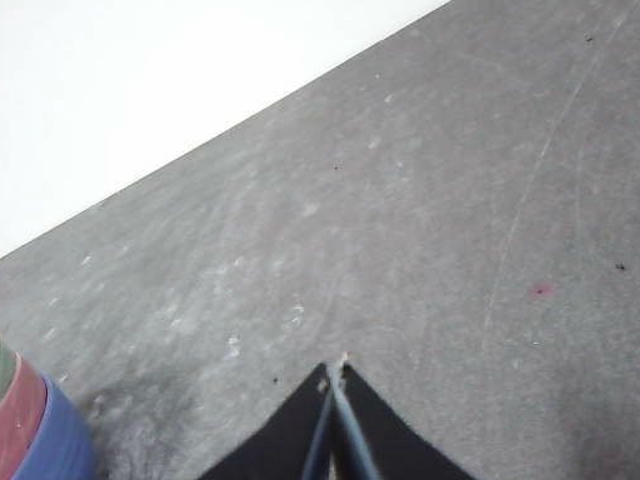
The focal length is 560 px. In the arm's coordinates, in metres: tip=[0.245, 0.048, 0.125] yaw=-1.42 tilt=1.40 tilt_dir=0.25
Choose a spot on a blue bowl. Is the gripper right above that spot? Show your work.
Blue bowl: at (55, 450)
Where the gripper would land: below the picture
Error right in the picture ≈ -0.191 m
Error up in the picture ≈ 0.094 m
Picture right, in the arm's axes = (cos(yaw), sin(yaw)) = (cos(-1.42), sin(-1.42)) = (0.150, -0.989)
Picture up, in the arm's axes = (-sin(yaw), cos(yaw)) = (0.989, 0.150)
Move = error right × picture right + error up × picture up = -0.191 × (0.150, -0.989) + 0.094 × (0.989, 0.150) = (0.064, 0.203) m
New position = tip + move = (0.245, 0.048) + (0.064, 0.203) = (0.309, 0.251) m
Length of the move = √(0.064² + 0.203²) = 0.213 m
Lined up (within 0.02 m)? 0.213 ≥ 0.02, so no
